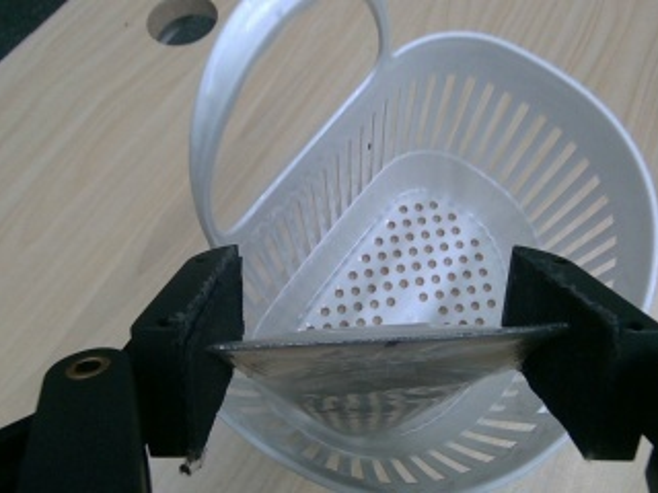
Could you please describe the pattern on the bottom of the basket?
The bottom of the basket has rows of small round holes.
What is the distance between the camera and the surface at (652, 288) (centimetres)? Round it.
Approximately 13 centimeters
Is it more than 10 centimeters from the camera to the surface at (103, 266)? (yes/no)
Yes
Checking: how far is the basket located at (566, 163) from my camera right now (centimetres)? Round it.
Approximately 17 centimeters
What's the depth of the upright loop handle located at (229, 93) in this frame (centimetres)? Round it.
Approximately 10 centimeters
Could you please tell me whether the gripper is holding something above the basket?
Yes, a thin, shiny item.
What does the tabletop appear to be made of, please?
Wood or wood-look laminate.
